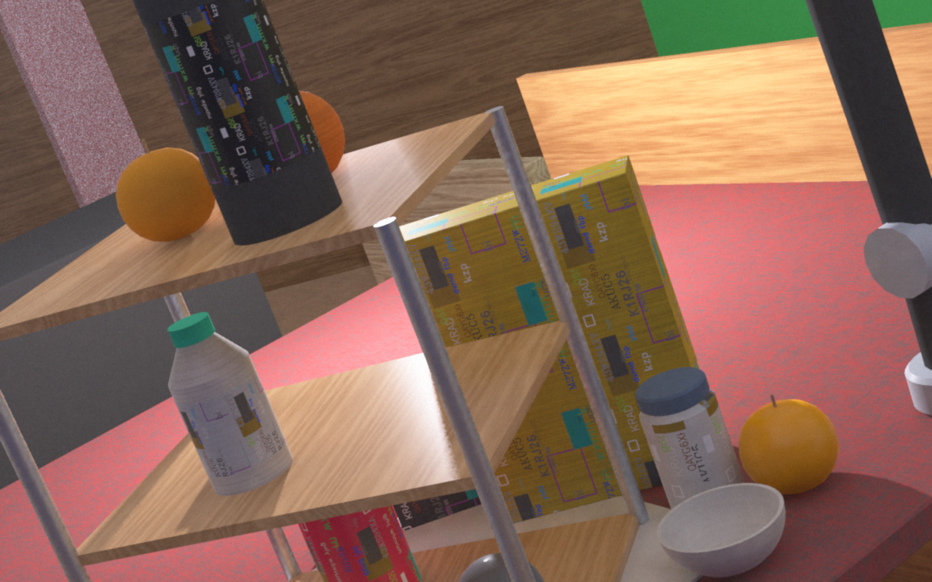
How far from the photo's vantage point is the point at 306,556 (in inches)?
54.43

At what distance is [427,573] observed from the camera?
1.239 meters

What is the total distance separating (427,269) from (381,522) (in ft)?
0.670

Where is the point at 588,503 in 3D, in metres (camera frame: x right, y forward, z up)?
(0.103, 1.274, -0.177)

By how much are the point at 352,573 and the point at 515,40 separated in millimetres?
3460

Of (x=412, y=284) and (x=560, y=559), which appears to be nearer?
(x=412, y=284)

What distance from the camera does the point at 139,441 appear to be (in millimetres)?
1890

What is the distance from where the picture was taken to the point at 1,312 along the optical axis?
105.2 centimetres

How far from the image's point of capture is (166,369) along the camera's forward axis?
7.875 feet

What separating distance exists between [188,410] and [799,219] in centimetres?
96.2

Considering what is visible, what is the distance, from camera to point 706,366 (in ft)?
4.830

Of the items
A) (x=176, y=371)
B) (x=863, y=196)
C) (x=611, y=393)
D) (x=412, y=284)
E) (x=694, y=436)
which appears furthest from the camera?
(x=863, y=196)

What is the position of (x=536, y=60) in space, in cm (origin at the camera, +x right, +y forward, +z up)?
(21.0, 450.0, 68.0)

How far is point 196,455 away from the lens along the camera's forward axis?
1.171 m

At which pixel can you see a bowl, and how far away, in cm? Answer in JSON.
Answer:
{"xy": [724, 527], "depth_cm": 113.3}

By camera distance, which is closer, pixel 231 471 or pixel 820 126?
pixel 231 471

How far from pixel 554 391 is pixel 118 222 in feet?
4.432

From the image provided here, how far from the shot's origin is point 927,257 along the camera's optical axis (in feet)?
3.766
